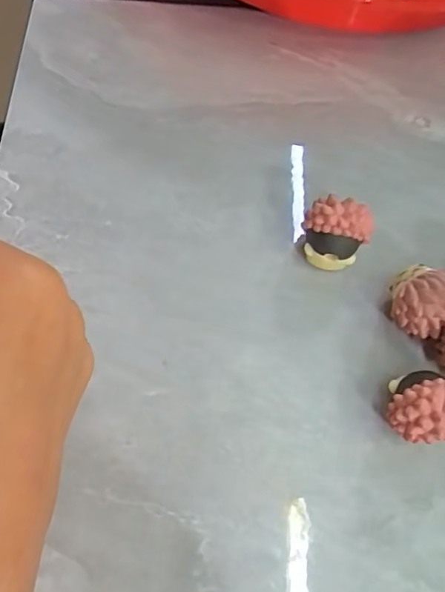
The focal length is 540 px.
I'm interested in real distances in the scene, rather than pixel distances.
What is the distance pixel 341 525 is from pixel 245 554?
2.6 cm

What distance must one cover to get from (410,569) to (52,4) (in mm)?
224

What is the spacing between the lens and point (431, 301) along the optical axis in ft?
0.483

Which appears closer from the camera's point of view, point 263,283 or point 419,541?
point 419,541

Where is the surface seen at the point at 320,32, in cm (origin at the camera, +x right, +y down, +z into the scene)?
(3.6, -9.8, 20.6)

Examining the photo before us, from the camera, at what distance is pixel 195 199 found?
17.6 centimetres

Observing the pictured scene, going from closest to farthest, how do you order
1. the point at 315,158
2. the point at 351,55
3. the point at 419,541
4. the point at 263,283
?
the point at 419,541 < the point at 263,283 < the point at 315,158 < the point at 351,55

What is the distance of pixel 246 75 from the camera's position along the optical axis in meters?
0.198

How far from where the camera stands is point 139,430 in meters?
0.145

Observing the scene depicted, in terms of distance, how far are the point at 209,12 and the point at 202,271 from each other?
11.1 centimetres

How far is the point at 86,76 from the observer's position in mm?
196

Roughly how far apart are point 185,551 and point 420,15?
0.185 meters

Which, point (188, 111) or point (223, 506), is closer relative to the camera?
point (223, 506)

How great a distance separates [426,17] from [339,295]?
4.11 inches

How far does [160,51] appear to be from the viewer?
203mm

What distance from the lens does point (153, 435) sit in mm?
145

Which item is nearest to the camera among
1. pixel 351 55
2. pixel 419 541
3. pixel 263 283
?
pixel 419 541

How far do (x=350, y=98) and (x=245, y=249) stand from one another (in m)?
0.076

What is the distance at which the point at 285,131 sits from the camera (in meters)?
0.191

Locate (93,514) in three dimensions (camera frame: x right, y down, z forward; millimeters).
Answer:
(-33, 56, 135)

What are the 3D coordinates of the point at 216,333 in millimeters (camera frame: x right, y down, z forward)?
(-2, 11, 158)

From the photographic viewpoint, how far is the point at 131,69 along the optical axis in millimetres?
199

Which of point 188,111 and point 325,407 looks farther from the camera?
point 188,111
